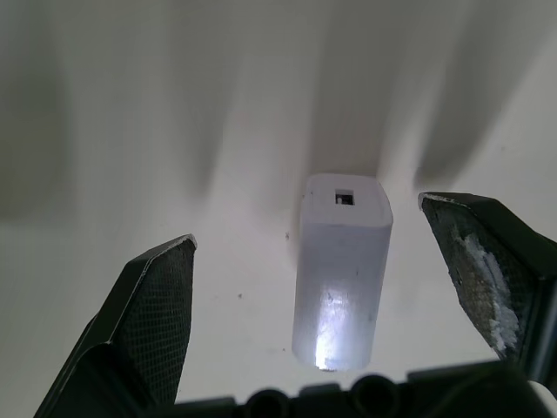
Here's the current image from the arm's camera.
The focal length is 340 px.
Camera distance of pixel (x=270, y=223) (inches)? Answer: approximately 4.9 in
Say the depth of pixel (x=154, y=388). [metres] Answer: approximately 0.070 m
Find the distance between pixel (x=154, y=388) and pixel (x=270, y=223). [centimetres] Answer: approximately 6.7 cm
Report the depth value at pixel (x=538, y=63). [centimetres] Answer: approximately 9.5 cm
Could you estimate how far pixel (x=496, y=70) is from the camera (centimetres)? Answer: approximately 9.7 cm
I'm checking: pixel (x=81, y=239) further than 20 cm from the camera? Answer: no
